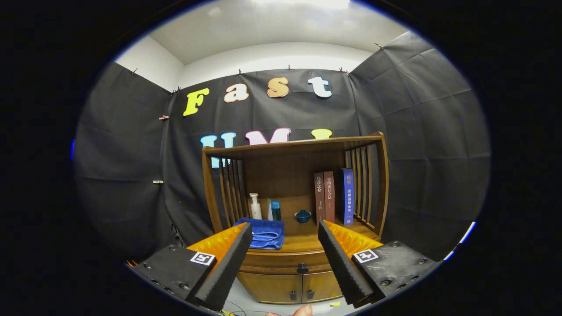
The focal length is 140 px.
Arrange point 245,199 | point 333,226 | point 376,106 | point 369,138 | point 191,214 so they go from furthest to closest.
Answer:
point 191,214, point 376,106, point 245,199, point 369,138, point 333,226

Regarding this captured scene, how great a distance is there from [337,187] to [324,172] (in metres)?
0.17

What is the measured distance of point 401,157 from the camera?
29.24 inches

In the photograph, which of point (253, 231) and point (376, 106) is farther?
point (376, 106)

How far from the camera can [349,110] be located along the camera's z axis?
1097 millimetres

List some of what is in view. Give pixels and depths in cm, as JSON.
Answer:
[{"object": "wooden cabinet", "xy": [281, 263], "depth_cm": 37.0}, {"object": "white pump bottle", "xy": [255, 206], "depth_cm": 59.8}, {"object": "blue folded towel", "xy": [264, 234], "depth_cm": 42.9}, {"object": "small blue bowl", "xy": [303, 216], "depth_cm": 60.3}, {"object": "dark knob", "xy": [302, 267], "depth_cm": 36.4}, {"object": "countertop", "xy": [303, 238], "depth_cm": 45.8}]

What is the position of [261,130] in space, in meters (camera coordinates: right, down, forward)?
(-0.178, -0.304, 1.093)

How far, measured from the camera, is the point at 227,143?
3.527 feet

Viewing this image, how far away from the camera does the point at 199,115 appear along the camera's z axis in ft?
3.56

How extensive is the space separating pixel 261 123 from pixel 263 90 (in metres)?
0.38

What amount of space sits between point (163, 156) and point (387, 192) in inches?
62.92

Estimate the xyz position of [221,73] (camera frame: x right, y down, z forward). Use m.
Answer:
(-0.704, -1.158, 1.185)

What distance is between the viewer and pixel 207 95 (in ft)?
3.67

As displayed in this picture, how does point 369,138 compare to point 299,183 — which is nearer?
point 369,138

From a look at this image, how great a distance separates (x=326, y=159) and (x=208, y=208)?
0.59 meters

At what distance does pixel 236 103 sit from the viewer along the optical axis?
3.673ft

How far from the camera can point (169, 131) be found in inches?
41.16

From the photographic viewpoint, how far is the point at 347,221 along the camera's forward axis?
1.703 ft
